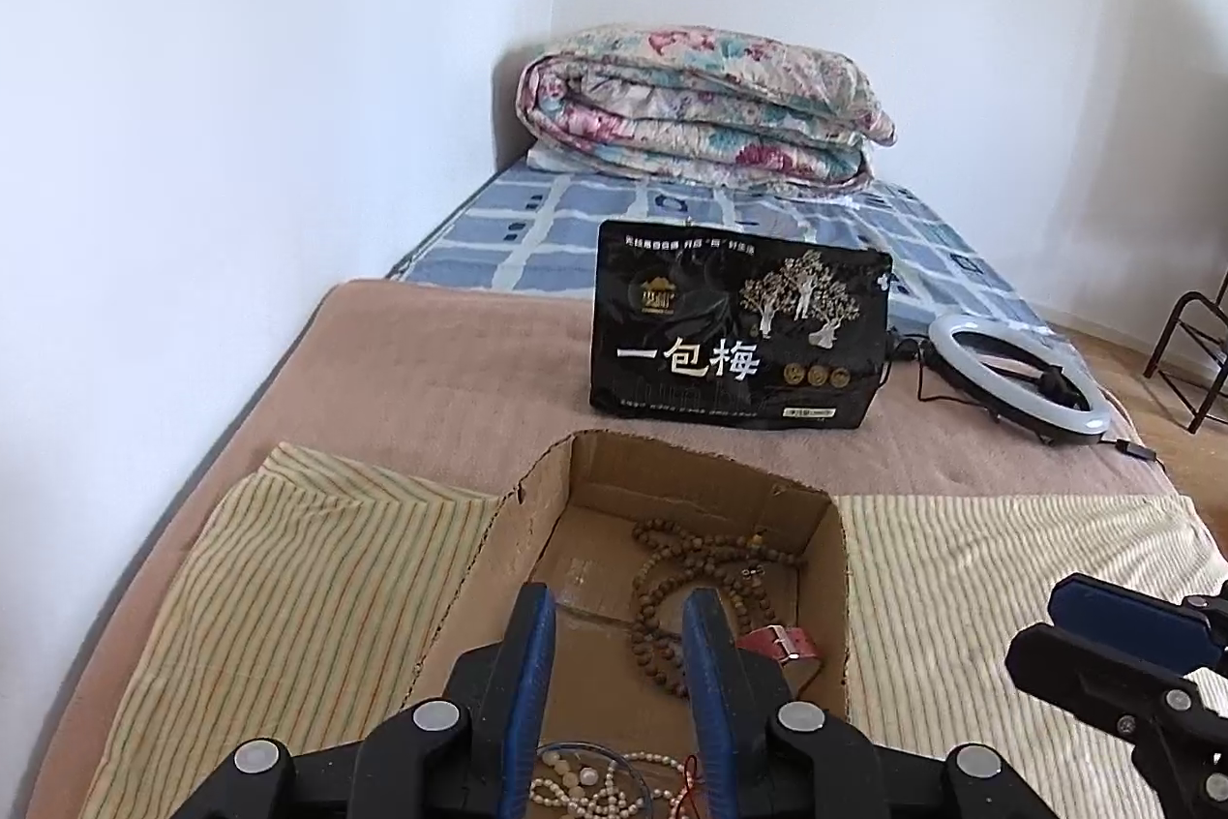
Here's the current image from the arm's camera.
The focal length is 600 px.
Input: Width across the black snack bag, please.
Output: 15.0 centimetres
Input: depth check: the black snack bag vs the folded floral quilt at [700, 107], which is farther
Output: the folded floral quilt
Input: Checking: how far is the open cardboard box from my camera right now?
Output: 30.3 centimetres
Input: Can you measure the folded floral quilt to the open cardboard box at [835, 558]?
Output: 99.3 centimetres
